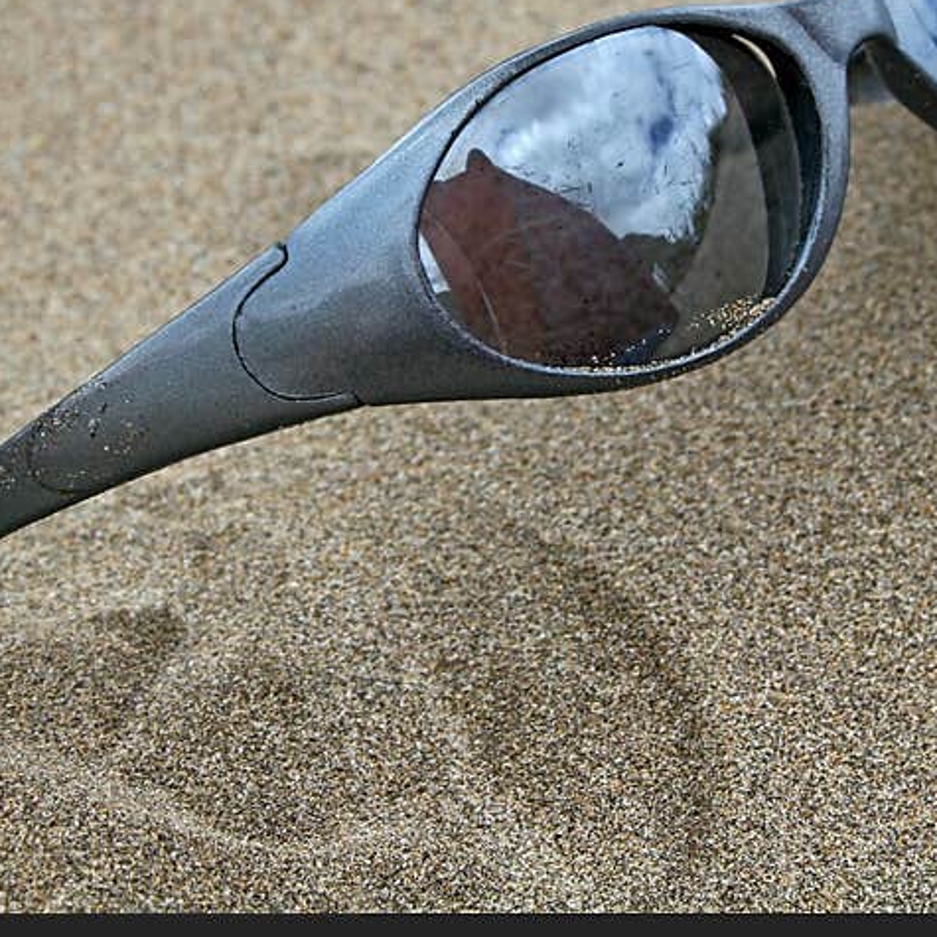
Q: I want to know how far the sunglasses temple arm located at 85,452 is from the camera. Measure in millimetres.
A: 335 mm.
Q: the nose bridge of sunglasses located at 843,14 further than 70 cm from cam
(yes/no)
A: No.
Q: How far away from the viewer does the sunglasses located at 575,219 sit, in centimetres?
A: 34.4 cm.
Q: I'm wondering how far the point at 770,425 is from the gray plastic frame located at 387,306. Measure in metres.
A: 0.085 m.
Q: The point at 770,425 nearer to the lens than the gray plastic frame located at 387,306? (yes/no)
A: No.
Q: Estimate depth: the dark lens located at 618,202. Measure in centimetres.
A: 34.7 cm.
